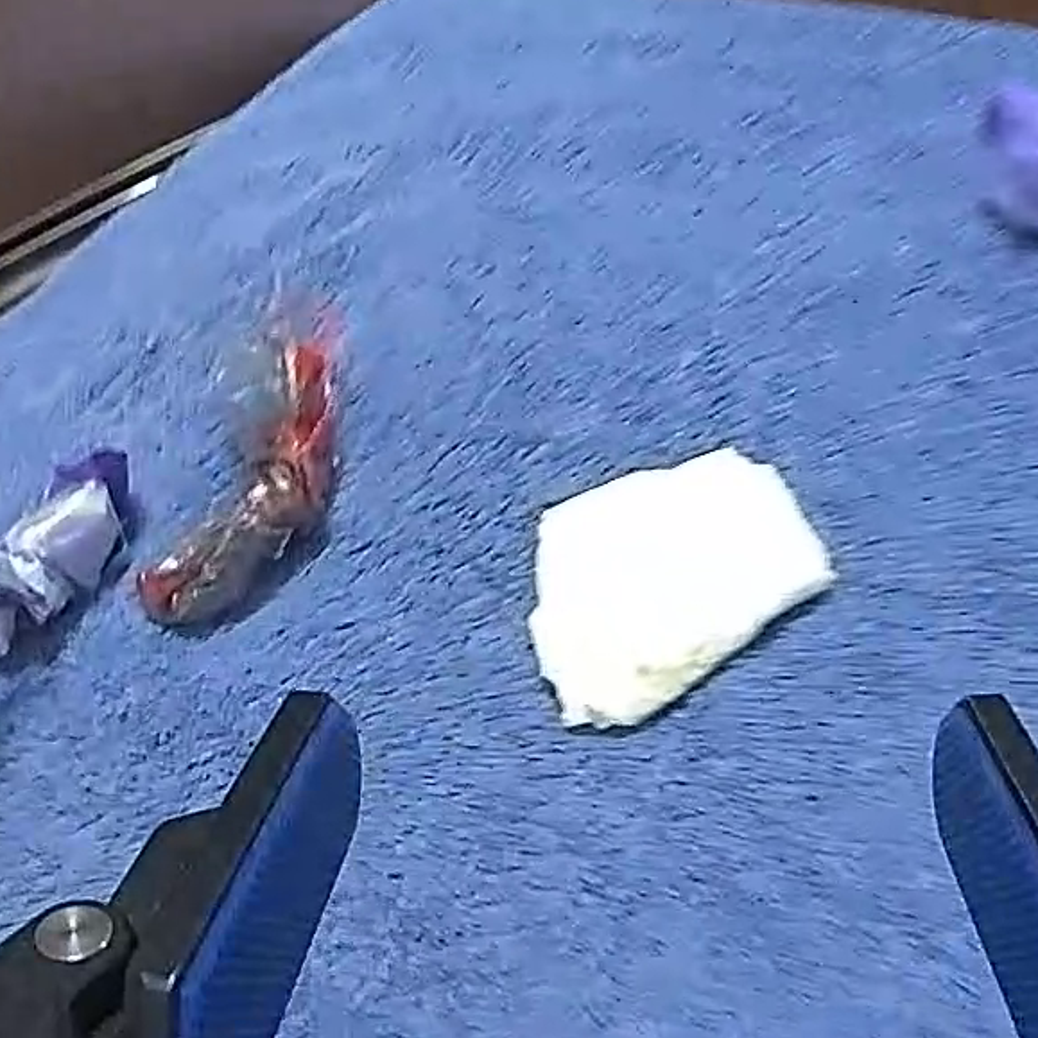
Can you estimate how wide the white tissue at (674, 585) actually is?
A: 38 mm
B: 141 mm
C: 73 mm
C: 73 mm

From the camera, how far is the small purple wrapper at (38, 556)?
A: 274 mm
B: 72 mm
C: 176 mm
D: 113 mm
A: 274 mm

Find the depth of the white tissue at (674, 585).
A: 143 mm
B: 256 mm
B: 256 mm

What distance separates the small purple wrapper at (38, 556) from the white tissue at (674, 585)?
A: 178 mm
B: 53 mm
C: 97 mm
A: 178 mm

